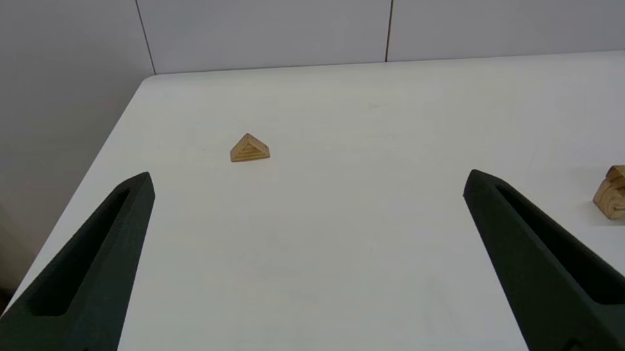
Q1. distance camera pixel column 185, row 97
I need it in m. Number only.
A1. 0.643

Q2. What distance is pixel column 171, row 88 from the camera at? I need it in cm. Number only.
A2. 66.9

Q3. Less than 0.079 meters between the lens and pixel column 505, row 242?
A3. no

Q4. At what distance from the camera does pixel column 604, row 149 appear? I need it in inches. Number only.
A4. 20.2

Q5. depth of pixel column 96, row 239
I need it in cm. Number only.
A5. 9.1

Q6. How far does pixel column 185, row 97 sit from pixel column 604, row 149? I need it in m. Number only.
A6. 0.566

